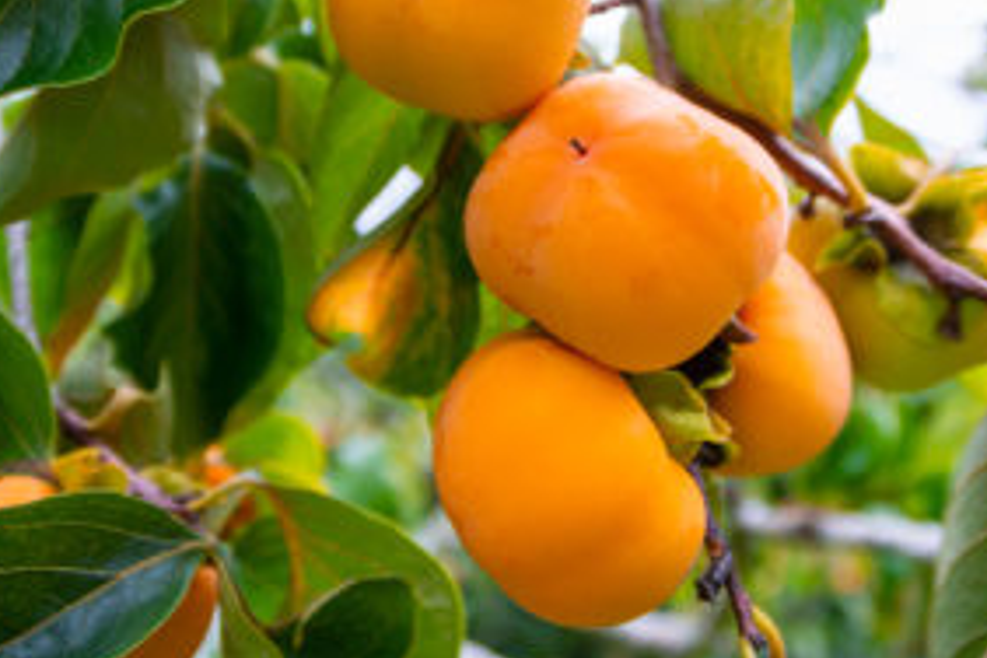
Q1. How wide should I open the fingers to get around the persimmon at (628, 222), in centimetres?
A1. 7.2 centimetres

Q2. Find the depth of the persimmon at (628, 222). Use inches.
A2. 13.9 inches

